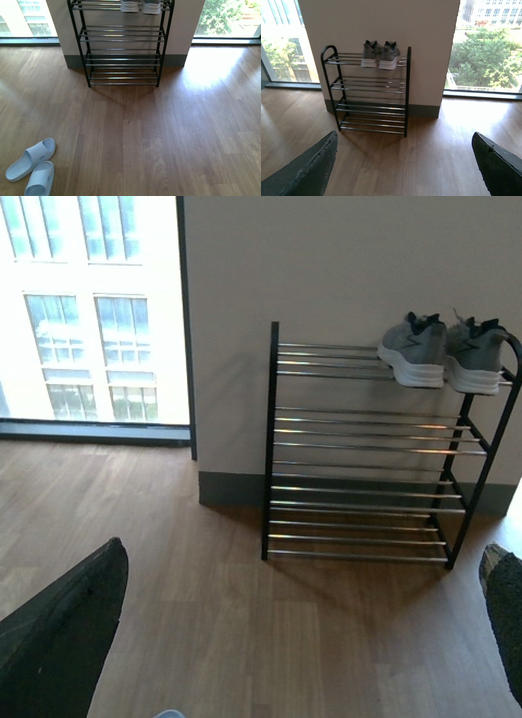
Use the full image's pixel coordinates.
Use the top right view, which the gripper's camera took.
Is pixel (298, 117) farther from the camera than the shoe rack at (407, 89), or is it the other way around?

Pixel (298, 117)

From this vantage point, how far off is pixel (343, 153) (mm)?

951 mm

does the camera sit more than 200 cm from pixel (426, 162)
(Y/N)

N

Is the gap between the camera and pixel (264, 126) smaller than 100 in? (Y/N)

Y

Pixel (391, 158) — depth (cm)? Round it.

92 cm

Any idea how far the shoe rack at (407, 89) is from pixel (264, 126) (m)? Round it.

1.05 m

